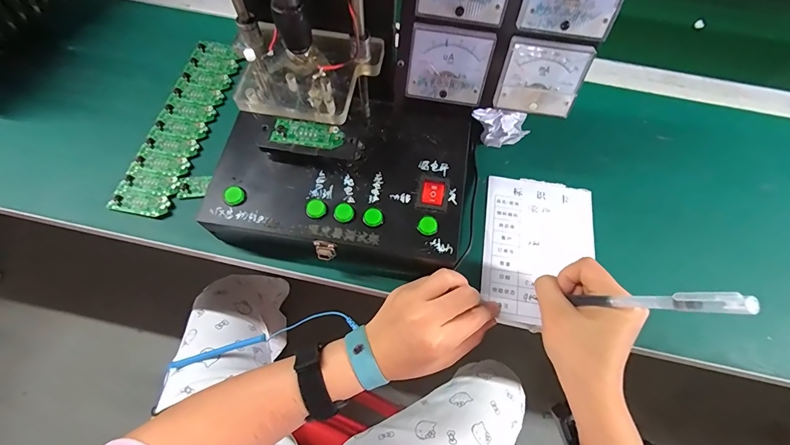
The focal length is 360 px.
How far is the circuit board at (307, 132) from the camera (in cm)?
31.2
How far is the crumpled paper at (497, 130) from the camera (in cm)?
40.1
